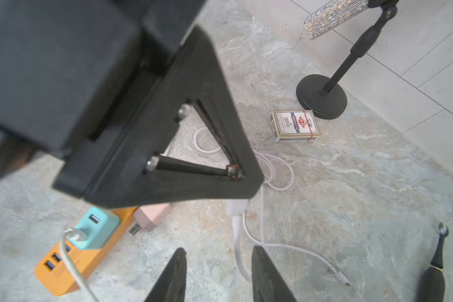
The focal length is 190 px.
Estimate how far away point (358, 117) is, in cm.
43.6
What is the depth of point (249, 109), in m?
0.406
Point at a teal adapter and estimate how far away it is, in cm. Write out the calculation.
Pixel: (99, 223)
Edges: (81, 218), (107, 240)
Apparent size = sqrt((107 - 81)**2 + (240 - 218)**2) = 34 px
Actual size ~ 4.0 cm
Distance = focal length * actual size / apparent size = 190 * 4.0 / 34 = 22.4 cm
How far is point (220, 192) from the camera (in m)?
0.103
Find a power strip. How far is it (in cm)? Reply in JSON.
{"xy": [52, 274], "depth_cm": 22.4}
